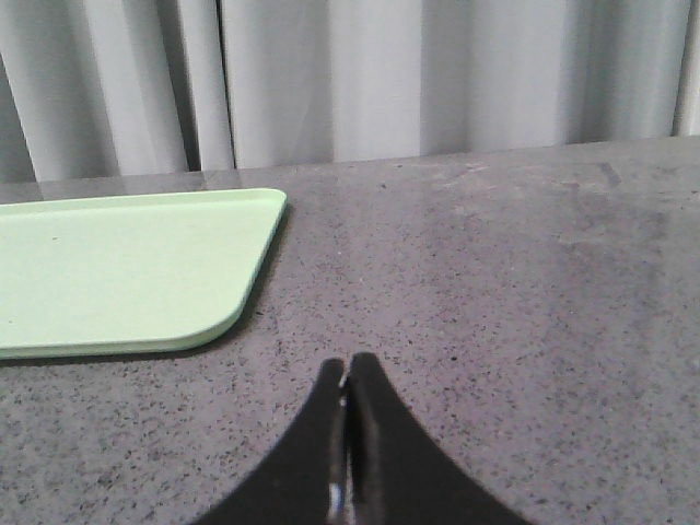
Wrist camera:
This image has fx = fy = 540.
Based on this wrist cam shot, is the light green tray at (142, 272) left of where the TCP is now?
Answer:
Yes
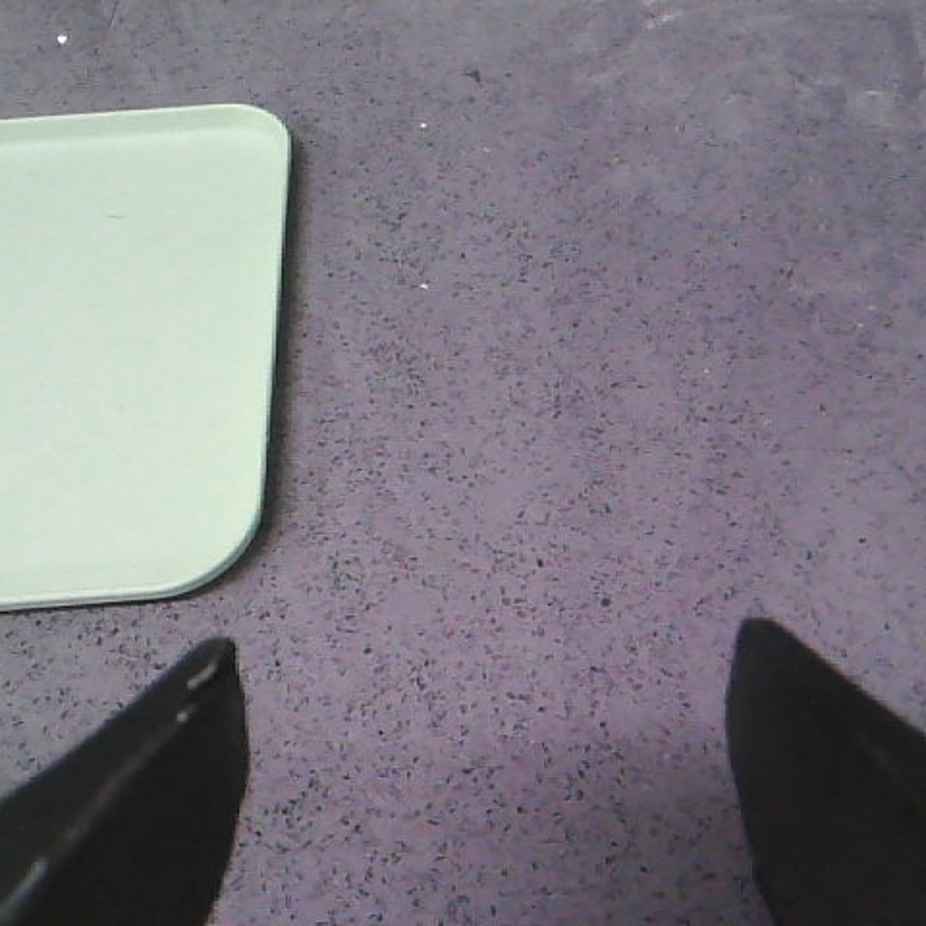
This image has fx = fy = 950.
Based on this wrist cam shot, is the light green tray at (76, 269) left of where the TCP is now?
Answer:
Yes
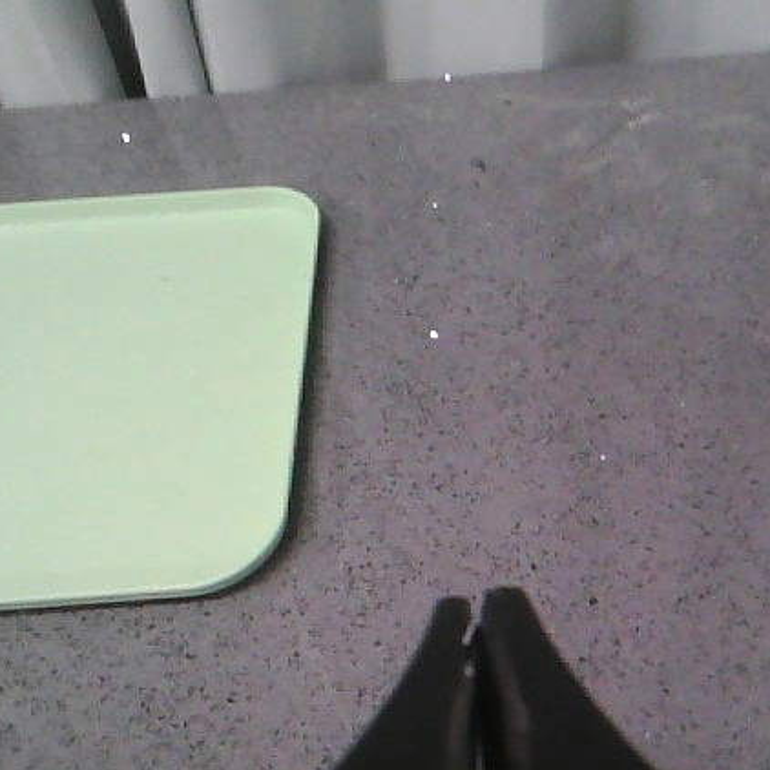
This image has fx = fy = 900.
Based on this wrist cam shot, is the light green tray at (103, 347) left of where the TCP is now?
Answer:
Yes
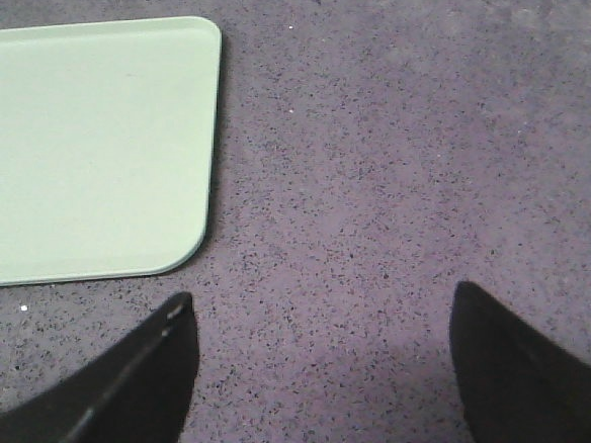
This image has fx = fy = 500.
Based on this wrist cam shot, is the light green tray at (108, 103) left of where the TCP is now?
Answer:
Yes
